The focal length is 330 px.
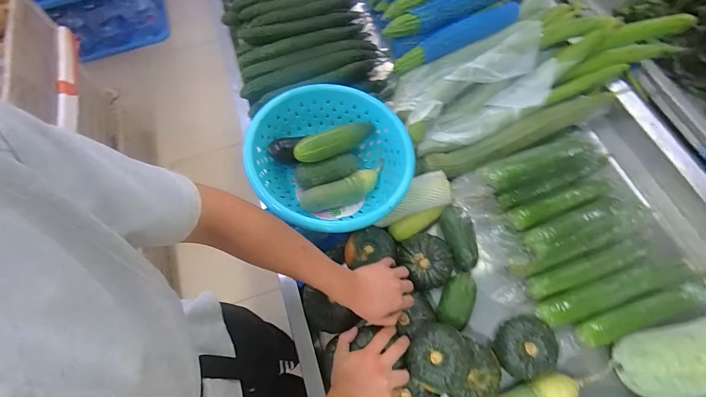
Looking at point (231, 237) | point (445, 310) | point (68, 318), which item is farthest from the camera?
point (445, 310)

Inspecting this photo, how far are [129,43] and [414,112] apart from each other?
2039 millimetres

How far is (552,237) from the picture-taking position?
2.018ft

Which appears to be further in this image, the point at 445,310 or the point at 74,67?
the point at 74,67

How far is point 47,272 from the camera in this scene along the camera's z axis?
232mm

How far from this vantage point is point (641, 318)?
1.945ft

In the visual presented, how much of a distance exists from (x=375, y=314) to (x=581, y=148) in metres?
0.502

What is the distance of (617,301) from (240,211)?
67.8cm

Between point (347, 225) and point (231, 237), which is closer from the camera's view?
point (231, 237)

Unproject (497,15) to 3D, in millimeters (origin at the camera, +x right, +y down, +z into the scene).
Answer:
(352, -445, 809)

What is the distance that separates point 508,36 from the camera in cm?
77.8

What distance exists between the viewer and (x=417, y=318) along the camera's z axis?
2.051ft

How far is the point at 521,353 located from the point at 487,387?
0.276 feet

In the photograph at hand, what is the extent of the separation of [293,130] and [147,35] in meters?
1.825

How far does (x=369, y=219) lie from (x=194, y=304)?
0.315 meters

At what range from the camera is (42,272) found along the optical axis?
0.751ft

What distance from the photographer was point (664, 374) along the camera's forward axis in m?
0.511

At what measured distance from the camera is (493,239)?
66.3cm

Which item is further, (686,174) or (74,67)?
(74,67)

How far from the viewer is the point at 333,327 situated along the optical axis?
26.42 inches

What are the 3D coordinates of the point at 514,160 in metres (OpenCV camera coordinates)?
(0.328, -0.078, 0.676)

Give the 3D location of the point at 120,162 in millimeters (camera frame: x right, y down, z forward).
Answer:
(-222, -34, 318)

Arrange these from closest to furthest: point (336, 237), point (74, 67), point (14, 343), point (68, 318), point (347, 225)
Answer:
point (14, 343) < point (68, 318) < point (347, 225) < point (336, 237) < point (74, 67)
